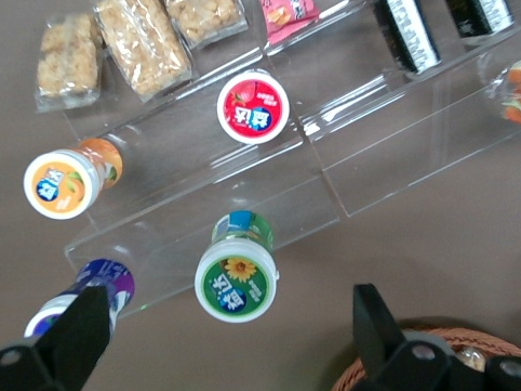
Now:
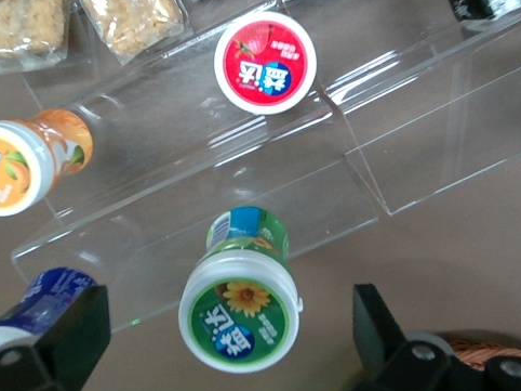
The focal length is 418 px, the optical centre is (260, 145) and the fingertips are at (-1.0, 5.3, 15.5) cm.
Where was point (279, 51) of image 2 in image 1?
[262, 100]
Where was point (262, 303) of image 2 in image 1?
[250, 273]
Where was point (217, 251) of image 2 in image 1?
[220, 240]
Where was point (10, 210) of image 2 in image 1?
[69, 214]
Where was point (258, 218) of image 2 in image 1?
[250, 218]
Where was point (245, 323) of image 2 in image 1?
[240, 286]
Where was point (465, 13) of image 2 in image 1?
[401, 66]
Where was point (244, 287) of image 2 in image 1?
[239, 261]
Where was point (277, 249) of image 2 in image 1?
[262, 239]
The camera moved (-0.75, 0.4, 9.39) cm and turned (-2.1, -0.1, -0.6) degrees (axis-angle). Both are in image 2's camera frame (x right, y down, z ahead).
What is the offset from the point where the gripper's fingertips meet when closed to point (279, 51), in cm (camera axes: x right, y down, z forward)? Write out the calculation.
In image 1: (262, 100)
Lens distortion: small
Without the rotation = (262, 100) rotated by (2.1, 0.1, 0.6) degrees = (263, 84)
Parallax in y = 84 − 51 = 33 px
Pixels from centre = 84 − 145 = -61 px
Depth = (focal length × move down − pixels from centre × move ahead) / parallax = (418 × 0.4 − (-61) × 9.39) / 33 = (167.2 − (-572.79)) / 33 = 739.99 / 33 = 22.4 cm
Right of the camera = (x − centre x) × depth / focal length = (279 − 260) × 22.4 / 418 = 1.0 cm
Down from the camera = (y − centre y) × depth / focal length = (51 − 145) × 22.4 / 418 = -5.0 cm
From the fingertips = (right, down, depth) − fingertips = (1.0, -5.0, 22.4) − (-1.0, 5.3, 15.5) = (2.0, -10.3, 6.9) cm
Between the fingers? no
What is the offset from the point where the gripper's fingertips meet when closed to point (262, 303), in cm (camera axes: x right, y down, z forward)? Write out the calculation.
In image 1: (250, 273)
Lens distortion: small
Without the rotation = (250, 273) rotated by (2.1, 0.1, 0.6) degrees = (250, 256)
Parallax in y = 256 − 303 = -47 px
Pixels from centre = 256 − 145 = 111 px
Depth = (focal length × move down − pixels from centre × move ahead) / parallax = (418 × 0.4 − 111 × 9.39) / (-47) = (167.2 − 1042.29) / (-47) = -875.09 / (-47) = 18.6 cm
Right of the camera = (x − centre x) × depth / focal length = (262 − 260) × 18.6 / 418 = 0.1 cm
Down from the camera = (y − centre y) × depth / focal length = (303 − 145) × 18.6 / 418 = 7.0 cm
From the fingertips = (right, down, depth) − fingertips = (0.1, 7.0, 18.6) − (-1.0, 5.3, 15.5) = (1.1, 1.7, 3.1) cm
Between the fingers? no
